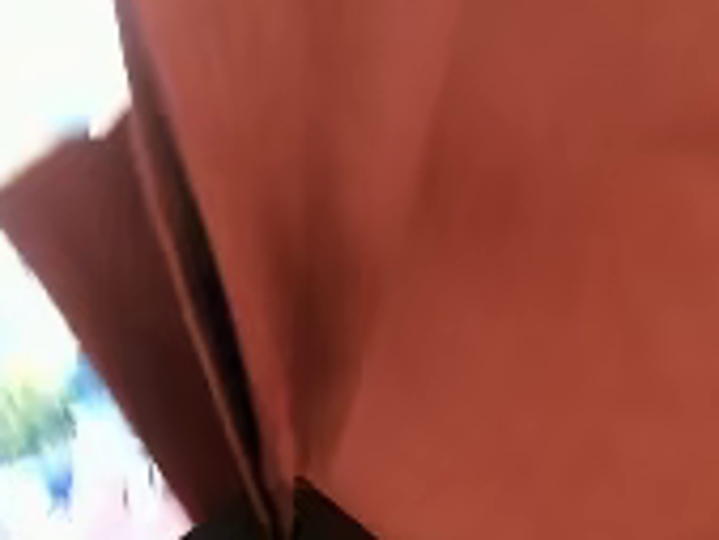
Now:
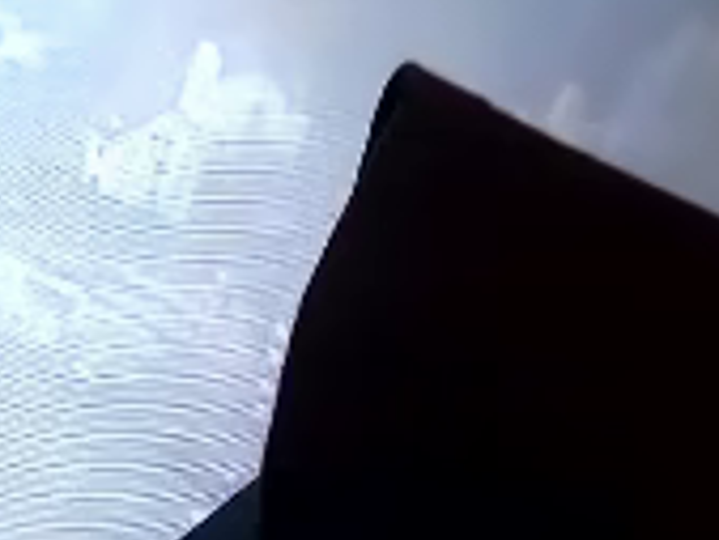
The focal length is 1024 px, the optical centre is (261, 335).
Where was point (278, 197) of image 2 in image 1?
out of view
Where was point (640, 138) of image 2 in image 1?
out of view
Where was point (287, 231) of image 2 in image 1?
out of view
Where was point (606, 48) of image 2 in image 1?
out of view
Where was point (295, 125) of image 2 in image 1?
out of view
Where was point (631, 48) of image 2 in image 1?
out of view
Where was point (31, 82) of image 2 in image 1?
out of view
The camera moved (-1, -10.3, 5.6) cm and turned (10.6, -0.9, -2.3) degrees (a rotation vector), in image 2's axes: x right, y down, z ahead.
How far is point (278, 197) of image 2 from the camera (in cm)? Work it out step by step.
In image 1: out of view, so can't triangulate
Depth by eye ≈ 21.2 cm
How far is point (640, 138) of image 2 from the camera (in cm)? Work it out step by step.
In image 1: out of view, so can't triangulate
Depth by eye ≈ 23.1 cm
